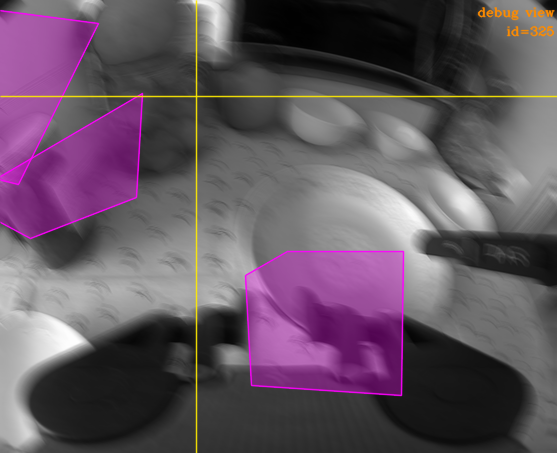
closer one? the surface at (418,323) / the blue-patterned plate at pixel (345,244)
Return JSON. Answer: {"answer": "surface at (418,323)"}
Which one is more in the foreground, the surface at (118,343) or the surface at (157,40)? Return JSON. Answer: {"answer": "surface at (118,343)"}
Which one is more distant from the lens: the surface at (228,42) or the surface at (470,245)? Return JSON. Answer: {"answer": "surface at (228,42)"}
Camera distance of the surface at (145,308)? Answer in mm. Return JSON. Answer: {"answer_mm": 171}
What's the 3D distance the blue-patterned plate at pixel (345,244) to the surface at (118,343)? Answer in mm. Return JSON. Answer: {"answer_mm": 197}
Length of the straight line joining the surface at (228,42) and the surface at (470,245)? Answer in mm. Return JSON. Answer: {"answer_mm": 369}
